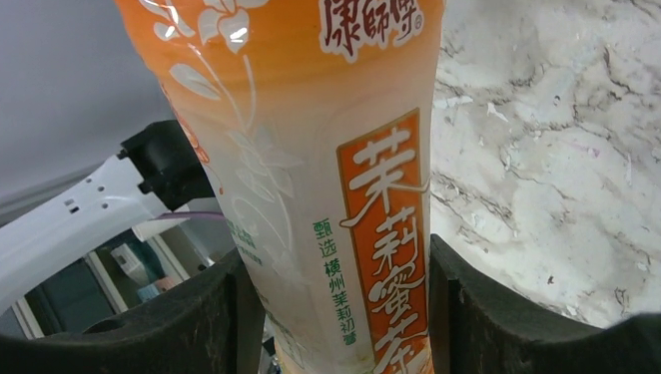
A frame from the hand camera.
Depth reading at the point at (314,31)? (Unit: inches) Number only.
=> 2.4
Find the distance between the point at (415,69) and the camera. (Unit: inches) Number only.
=> 2.9
How much more distant from the viewpoint is the point at (12,137) than the point at (289,318)? (Unit: inches) Number only.
=> 21.8
Along the viewing direction, how far away is the point at (325,170)? (Unit: inches) Number only.
=> 3.0
How far back from the lens is the point at (403,26)? (Unit: inches) Number only.
=> 2.6
How far away from the viewer does the point at (290,86) sit? (Unit: inches) Number only.
=> 2.6
Straight-line distance, the point at (415,69) to the point at (314,31)? (Unit: inches) Number only.
=> 0.8
